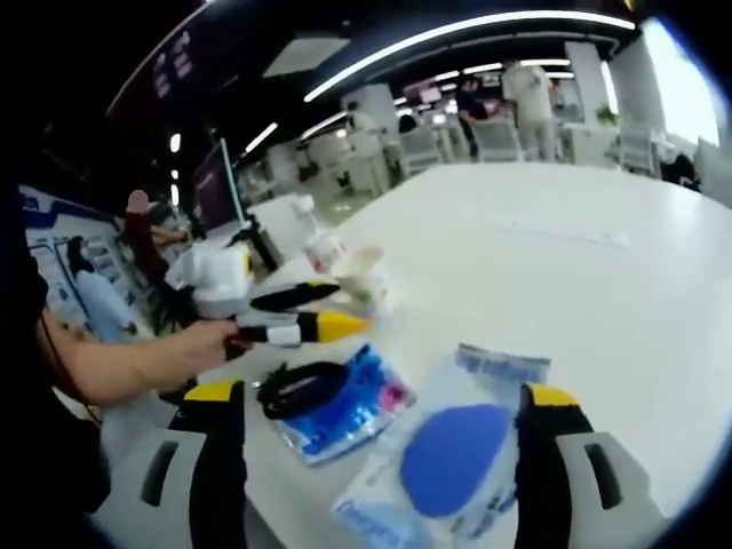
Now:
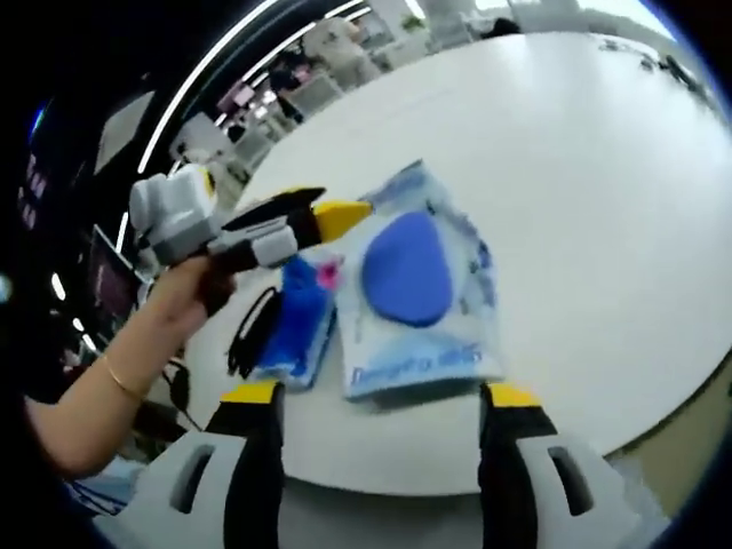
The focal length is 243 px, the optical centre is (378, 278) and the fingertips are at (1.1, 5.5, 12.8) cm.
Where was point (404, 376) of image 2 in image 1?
[374, 537]
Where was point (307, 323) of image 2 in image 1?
[347, 418]
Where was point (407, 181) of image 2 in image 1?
[524, 371]
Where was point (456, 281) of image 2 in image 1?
[473, 502]
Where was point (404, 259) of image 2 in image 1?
[454, 447]
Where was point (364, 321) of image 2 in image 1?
[386, 471]
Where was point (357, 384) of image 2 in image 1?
[340, 513]
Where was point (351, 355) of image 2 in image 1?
[356, 488]
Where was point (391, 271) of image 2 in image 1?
[435, 450]
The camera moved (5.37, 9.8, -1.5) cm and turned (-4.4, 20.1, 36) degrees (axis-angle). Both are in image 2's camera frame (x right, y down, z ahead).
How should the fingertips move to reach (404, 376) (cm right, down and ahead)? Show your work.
Same point in image 1: (374, 537)
Lens distortion: too large to triangulate
Depth by eye ≈ 13.7 cm
Right of the camera ≈ 1.5 cm
Down from the camera ≈ 5.9 cm
From the fingertips = (right, down, depth) − fingertips = (1.5, 5.9, 13.7) − (1.1, 5.5, 12.8) = (0.4, 0.4, 0.9) cm
Between the fingers? maybe
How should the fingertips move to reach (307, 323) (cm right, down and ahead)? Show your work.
Same point in image 1: (347, 418)
Lens distortion: too large to triangulate
Depth by eye ≈ 23.2 cm
Right of the camera ≈ -7.1 cm
Down from the camera ≈ 4.4 cm
From the fingertips = (right, down, depth) − fingertips = (-7.1, 4.4, 23.2) − (1.1, 5.5, 12.8) = (-8.2, -1.1, 10.4) cm
Between the fingers? no
